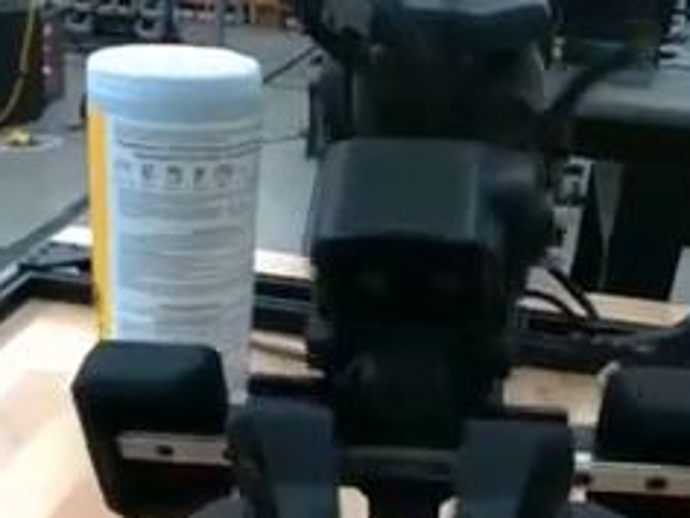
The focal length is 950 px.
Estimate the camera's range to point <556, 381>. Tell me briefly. The camera sees point <556, 381> at a depth of 26.5 inches.
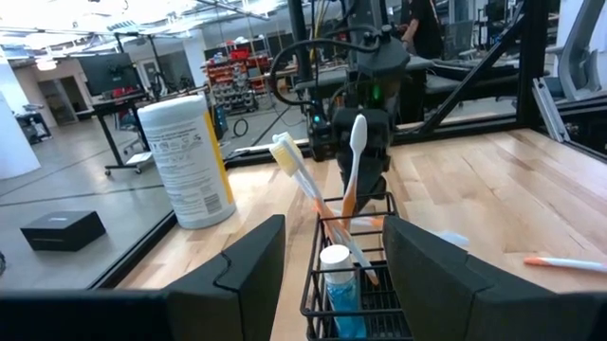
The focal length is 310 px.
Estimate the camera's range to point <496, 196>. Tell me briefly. The camera sees point <496, 196> at a depth of 17.4 inches.
